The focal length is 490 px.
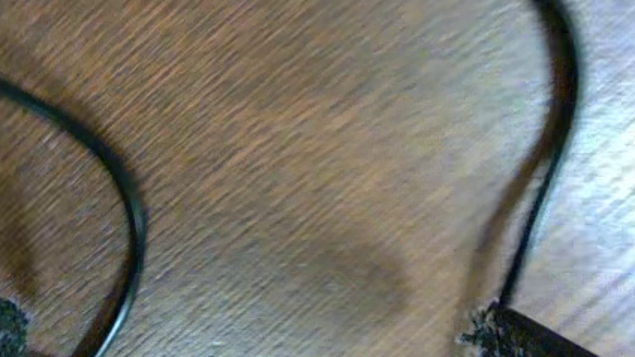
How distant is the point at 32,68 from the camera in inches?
3.48

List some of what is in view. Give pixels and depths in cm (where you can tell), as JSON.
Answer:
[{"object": "table", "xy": [306, 84], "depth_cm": 9.8}, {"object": "looped strand", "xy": [125, 188]}, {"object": "curved strand", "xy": [569, 93]}]

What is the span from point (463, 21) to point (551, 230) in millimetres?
52

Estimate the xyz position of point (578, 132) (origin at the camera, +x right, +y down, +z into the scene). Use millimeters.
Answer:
(56, -10, 111)

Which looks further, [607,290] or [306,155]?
[607,290]

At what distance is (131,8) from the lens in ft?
0.290

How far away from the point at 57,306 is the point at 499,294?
3.98 inches

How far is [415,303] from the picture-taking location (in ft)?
0.383

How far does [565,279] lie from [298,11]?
0.287 feet

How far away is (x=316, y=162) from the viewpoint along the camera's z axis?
0.103 m

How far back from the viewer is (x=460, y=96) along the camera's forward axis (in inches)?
4.10

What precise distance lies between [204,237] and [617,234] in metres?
0.094

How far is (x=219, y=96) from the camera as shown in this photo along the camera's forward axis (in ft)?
0.315

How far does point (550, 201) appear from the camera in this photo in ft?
0.375

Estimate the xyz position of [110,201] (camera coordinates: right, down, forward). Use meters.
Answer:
(-0.044, 0.005, 0.098)

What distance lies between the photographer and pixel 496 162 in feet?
0.360

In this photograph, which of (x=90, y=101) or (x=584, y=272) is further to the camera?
(x=584, y=272)
